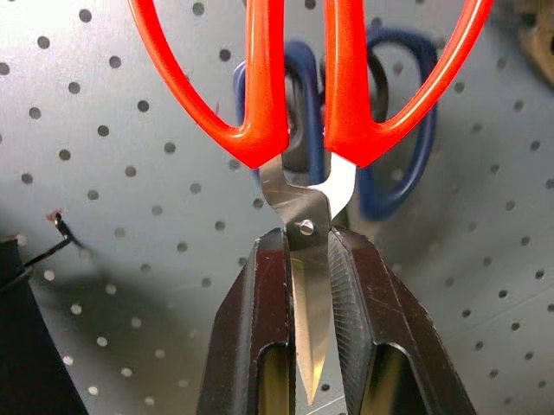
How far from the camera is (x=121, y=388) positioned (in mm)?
224

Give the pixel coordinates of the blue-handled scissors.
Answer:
[407, 165]

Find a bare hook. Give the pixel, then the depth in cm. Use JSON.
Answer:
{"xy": [61, 232], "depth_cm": 19.6}

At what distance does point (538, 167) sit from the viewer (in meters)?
0.200

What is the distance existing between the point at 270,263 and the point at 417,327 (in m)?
0.032

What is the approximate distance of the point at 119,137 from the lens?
0.185m

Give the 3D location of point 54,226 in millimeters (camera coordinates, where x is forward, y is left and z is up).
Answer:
(195, 127, -10)

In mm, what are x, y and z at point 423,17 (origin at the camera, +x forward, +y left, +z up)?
(177, -79, 102)

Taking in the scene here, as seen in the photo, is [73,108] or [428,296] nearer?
[73,108]

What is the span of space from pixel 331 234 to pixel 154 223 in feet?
0.433

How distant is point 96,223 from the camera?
0.196 metres

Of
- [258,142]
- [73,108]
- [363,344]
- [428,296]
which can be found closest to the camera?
[363,344]

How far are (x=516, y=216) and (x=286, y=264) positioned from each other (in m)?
0.197

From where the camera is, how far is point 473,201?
8.02 inches

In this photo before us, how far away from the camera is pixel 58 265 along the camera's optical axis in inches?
7.90

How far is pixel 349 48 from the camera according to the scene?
7.6cm

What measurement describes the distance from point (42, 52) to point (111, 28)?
3.8 centimetres

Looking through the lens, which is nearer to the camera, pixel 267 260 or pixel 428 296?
pixel 267 260

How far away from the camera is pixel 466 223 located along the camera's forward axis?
0.207 metres
